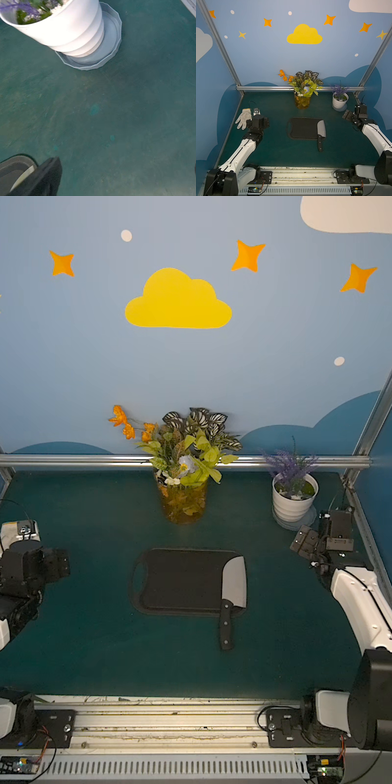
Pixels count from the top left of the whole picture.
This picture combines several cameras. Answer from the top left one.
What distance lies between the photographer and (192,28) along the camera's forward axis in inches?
9.47

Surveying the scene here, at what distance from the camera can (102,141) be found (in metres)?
0.248

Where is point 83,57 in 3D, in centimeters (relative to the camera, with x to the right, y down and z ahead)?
(-2.5, -7.3, 28.5)

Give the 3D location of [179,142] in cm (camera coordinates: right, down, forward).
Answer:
(12.5, 6.4, 20.9)

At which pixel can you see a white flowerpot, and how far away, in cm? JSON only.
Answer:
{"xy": [72, 22], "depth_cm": 19.0}

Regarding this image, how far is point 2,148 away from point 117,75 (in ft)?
0.786

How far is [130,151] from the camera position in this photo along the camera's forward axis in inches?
9.07

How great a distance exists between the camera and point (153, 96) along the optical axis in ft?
0.778

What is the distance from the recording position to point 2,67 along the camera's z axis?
14.07 inches

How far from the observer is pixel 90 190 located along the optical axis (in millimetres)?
237

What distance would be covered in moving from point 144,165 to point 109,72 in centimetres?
15.9

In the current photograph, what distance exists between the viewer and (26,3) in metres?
0.197

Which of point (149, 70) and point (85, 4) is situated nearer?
point (85, 4)

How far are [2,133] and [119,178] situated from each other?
0.751 ft

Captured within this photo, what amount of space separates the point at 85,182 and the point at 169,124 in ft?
0.513

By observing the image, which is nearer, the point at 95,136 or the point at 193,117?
the point at 193,117

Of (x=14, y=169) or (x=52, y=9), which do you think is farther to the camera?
(x=14, y=169)

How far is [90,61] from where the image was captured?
0.922 ft
